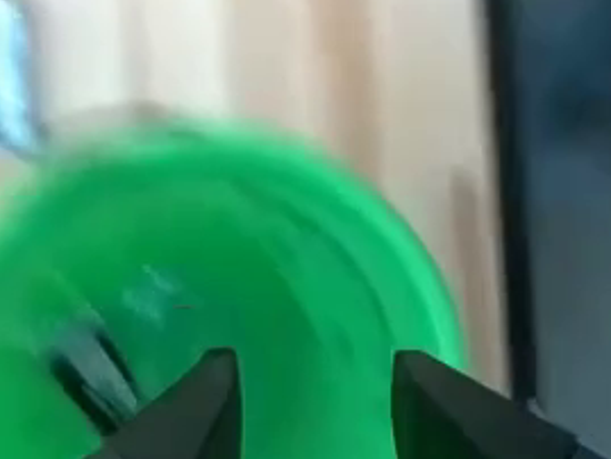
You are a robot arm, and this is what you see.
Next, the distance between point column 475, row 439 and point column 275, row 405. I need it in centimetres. The 3D distance between point column 475, row 439 and point column 275, row 405 comes to 21.5 centimetres.
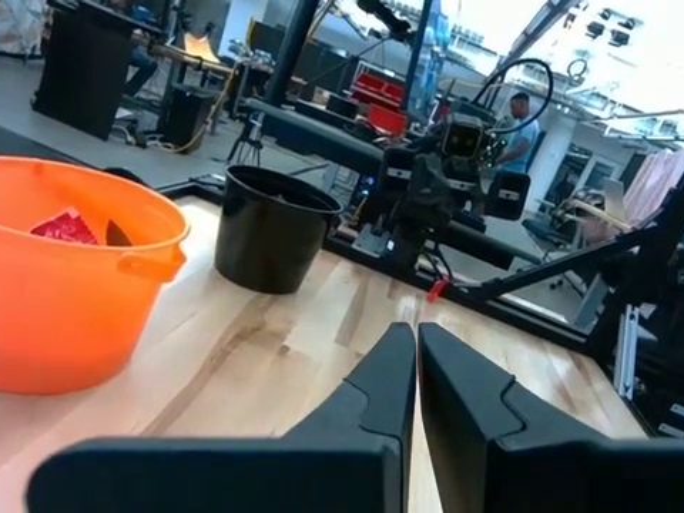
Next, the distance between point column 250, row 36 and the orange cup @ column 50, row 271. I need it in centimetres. The 3D distance between point column 250, row 36 and the orange cup @ column 50, row 271 comes to 546.8 centimetres.
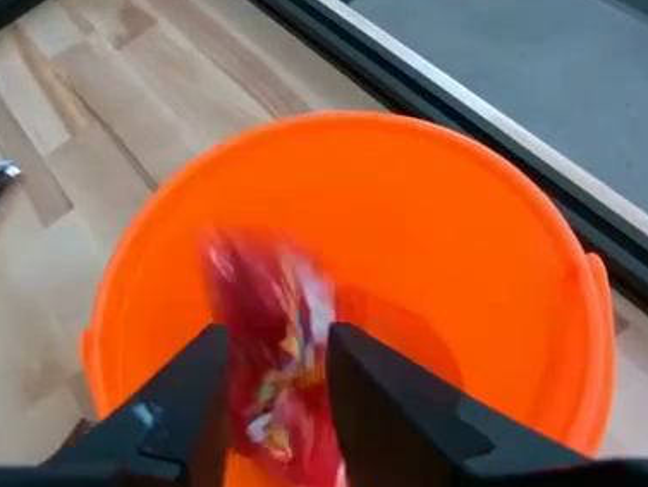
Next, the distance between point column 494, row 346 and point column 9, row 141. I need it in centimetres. The 3D distance between point column 494, row 346 and point column 9, row 141 comes to 33.5 centimetres.
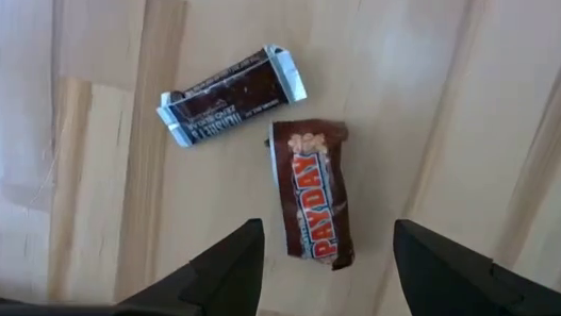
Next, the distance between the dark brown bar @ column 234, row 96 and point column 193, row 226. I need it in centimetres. The 3D distance between the dark brown bar @ column 234, row 96 and point column 193, row 226 comes to 8.2 centimetres.
